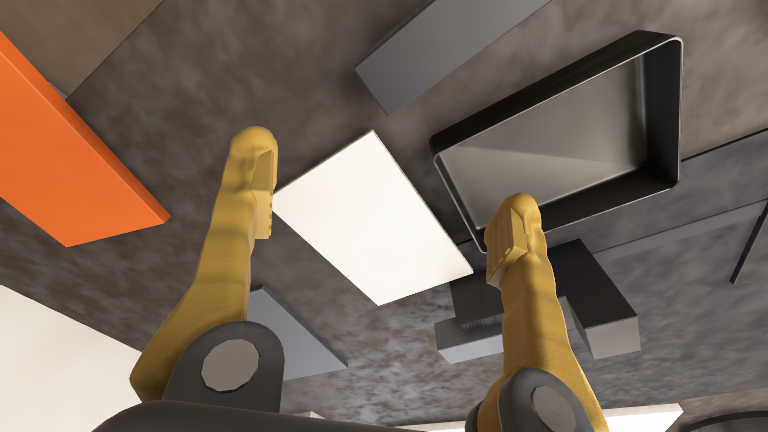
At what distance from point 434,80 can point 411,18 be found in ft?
0.169

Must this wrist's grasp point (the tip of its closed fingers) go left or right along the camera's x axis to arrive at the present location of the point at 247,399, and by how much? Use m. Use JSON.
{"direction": "left", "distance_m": 0.026}

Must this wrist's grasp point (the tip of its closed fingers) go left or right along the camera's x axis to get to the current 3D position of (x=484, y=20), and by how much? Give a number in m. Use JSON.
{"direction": "right", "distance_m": 0.077}

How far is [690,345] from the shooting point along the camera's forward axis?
639mm

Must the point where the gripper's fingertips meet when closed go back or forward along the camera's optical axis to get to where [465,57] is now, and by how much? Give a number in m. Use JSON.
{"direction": "forward", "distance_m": 0.115}

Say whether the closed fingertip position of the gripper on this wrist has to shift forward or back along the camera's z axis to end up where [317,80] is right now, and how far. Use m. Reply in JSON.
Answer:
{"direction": "forward", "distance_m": 0.199}

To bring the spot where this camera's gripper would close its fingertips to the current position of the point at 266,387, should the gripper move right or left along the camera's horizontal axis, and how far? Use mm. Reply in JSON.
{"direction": "left", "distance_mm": 24}

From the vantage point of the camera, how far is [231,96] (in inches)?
13.70

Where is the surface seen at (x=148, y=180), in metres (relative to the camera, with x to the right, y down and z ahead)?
(-0.342, -0.052, 0.424)

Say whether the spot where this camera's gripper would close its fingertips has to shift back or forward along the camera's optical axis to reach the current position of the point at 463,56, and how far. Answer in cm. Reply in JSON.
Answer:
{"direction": "forward", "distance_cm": 11.4}

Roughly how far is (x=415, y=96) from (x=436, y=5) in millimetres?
69

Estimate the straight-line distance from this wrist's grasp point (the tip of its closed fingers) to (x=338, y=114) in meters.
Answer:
0.256

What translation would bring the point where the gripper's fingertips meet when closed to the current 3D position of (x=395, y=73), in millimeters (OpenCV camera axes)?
(7, -113, 124)

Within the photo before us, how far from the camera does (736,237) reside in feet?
1.475

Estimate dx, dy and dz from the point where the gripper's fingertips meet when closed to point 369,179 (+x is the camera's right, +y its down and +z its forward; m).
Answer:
(-0.023, -0.036, 0.258)

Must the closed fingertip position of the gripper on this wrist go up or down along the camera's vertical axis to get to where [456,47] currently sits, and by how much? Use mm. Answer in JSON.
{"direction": "up", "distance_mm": 128}

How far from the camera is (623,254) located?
0.474 m

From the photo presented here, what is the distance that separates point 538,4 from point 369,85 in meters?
0.146

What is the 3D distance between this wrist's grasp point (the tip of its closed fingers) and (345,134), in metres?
0.260

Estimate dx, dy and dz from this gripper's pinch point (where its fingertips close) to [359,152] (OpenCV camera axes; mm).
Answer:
(-34, -67, 234)
